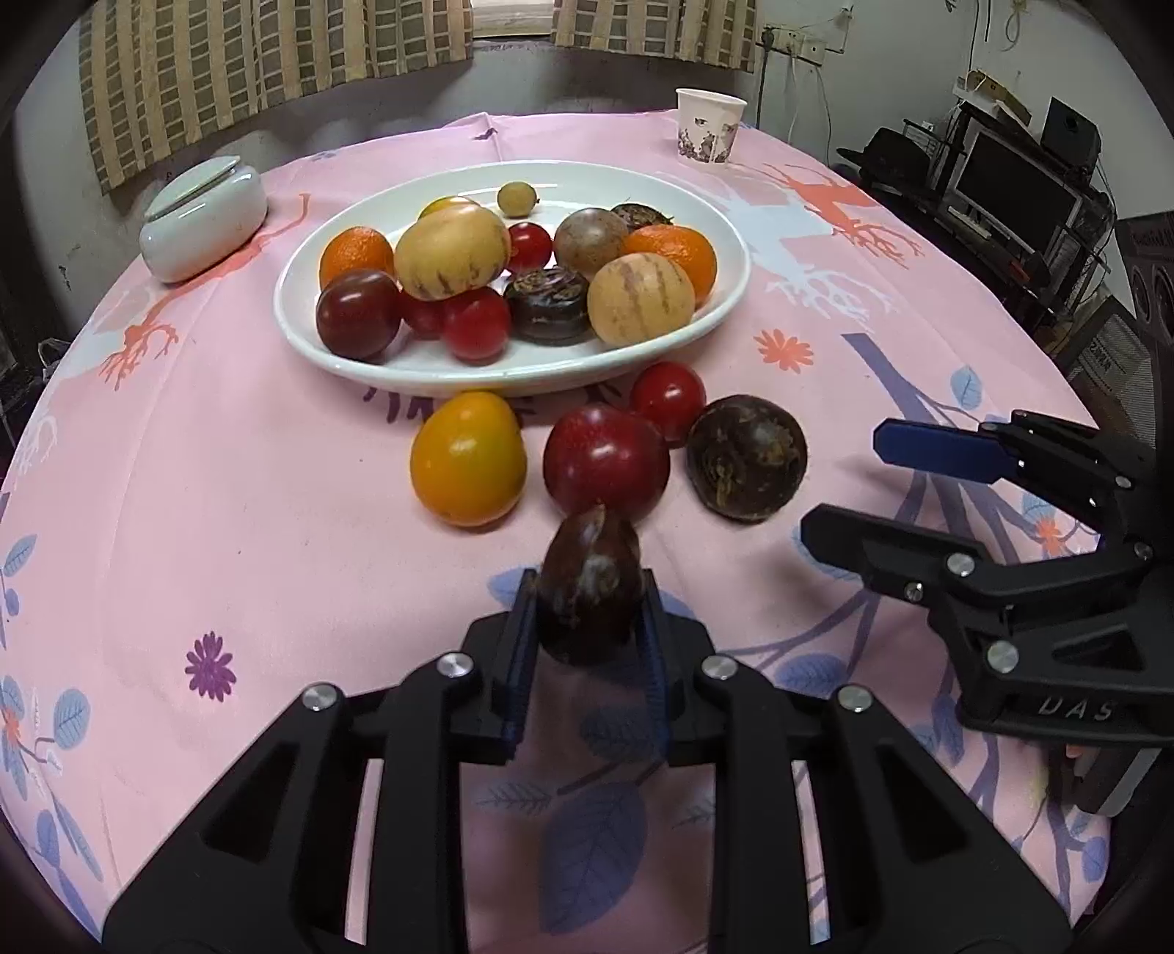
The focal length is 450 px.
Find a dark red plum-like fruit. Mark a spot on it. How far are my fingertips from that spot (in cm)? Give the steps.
Where the fingertips would meet: at (586, 583), depth ≈ 13.1 cm
Dark red plum-like fruit: at (606, 461), depth ≈ 12.9 cm
Forward = object depth - fingertip depth = 12.9 - 13.1 = -0.2 cm
Right of the fingertips ≈ 0.6 cm
Down from the fingertips ≈ -3.6 cm
Distance = √(forward² + right² + down²) = √((-0.2)² + 0.6² + (-3.6)²) = 3.7 cm
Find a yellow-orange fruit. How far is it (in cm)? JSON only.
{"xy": [468, 459], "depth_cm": 13.0}
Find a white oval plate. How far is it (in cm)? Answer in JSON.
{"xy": [705, 213], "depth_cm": 24.2}
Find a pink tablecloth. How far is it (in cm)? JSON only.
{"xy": [221, 528], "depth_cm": 13.7}
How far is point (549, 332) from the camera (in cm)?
18.1
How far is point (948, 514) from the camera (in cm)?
16.0
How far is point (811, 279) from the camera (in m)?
0.260
